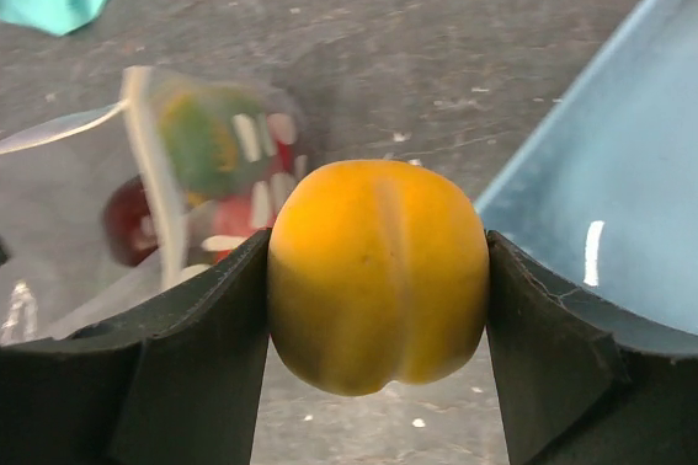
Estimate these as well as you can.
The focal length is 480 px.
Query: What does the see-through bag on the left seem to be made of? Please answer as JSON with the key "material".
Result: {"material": "plastic"}
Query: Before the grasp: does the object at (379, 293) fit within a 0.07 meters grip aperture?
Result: yes
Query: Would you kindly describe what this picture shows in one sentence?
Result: A dark two-fingered gripper holds a rounded yellow-orange object above a worn grey surface, with a clear bag of colourful items on the left and a light-blue object on the right.
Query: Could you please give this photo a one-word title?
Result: Grasp
